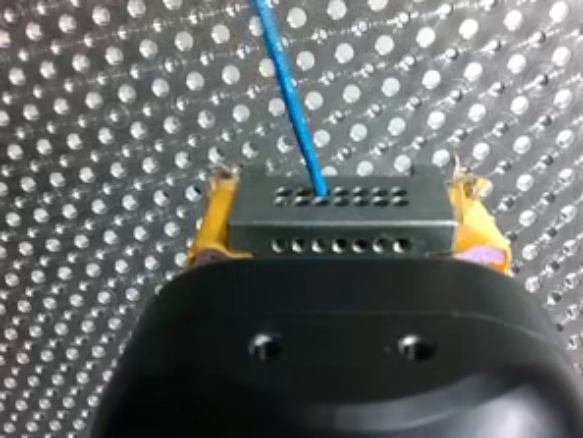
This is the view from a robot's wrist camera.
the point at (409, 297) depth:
7.6 cm.
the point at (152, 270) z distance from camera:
36.9 cm.
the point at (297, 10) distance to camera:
29.0 cm.
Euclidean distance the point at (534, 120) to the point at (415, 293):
24.0 cm.
